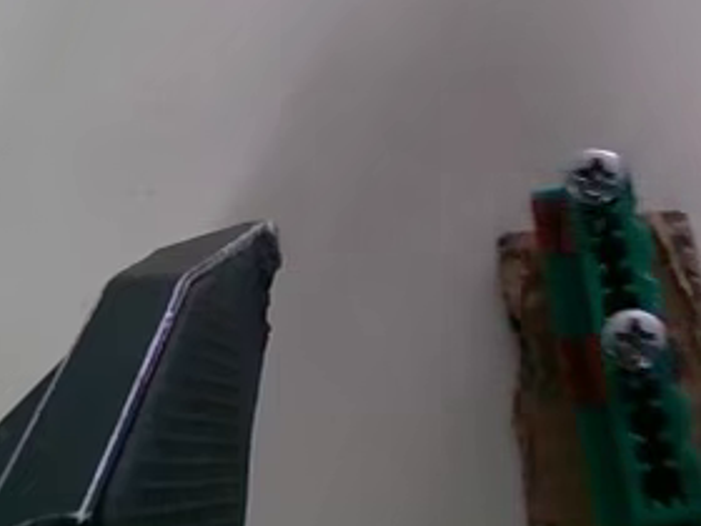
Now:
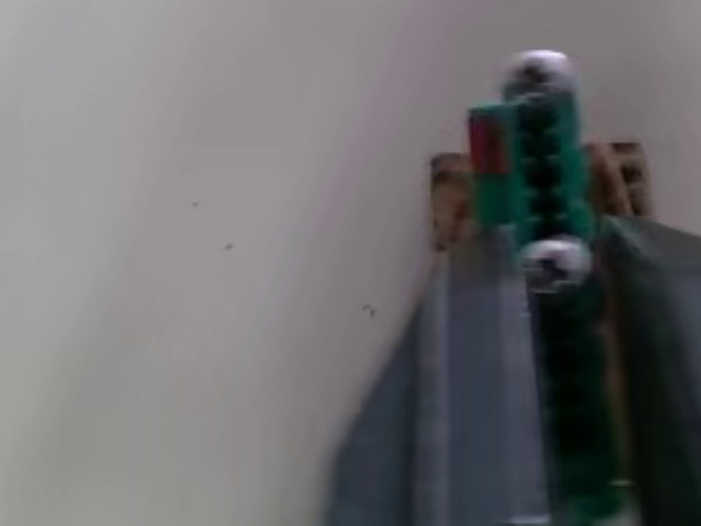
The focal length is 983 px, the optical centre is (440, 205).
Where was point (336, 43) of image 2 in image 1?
[183, 164]
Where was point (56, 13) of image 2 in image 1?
out of view
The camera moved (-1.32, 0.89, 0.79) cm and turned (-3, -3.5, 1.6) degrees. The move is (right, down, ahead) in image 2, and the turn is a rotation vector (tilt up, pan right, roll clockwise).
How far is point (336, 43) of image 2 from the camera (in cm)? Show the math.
Match in image 1: (183, 164)
Lens distortion: small
With the camera's turn undone = (183, 164) rotated by (3, 3.5, -1.6) degrees = (244, 120)
Parallax in x = 244 - 336 = -92 px
Pixels from centre = 244 - 440 = -196 px
Depth = (focal length * move right - pixels from centre * move ahead) / parallax = (983 * (-1.32) - (-196) * 0.79) / (-92) = (-1297.56 - (-154.84)) / (-92) = -1142.72 / (-92) = 12.4 cm
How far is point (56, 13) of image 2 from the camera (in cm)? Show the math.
Match in image 1: out of view, so can't triangulate
Estimated depth ~ 13.0 cm
